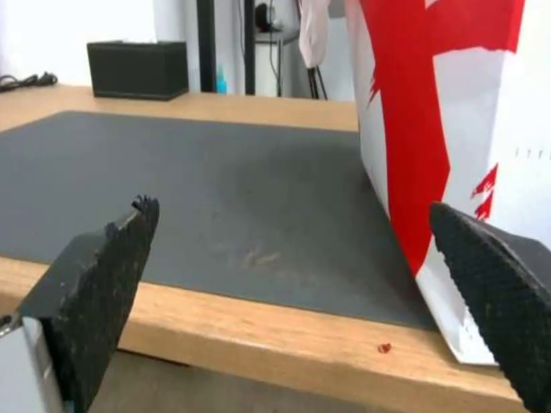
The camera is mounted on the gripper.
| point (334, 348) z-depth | 8.9 in |
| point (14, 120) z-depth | 24.4 in |
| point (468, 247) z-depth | 4.0 in |
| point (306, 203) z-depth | 14.5 in |
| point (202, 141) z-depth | 20.6 in |
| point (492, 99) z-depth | 6.8 in |
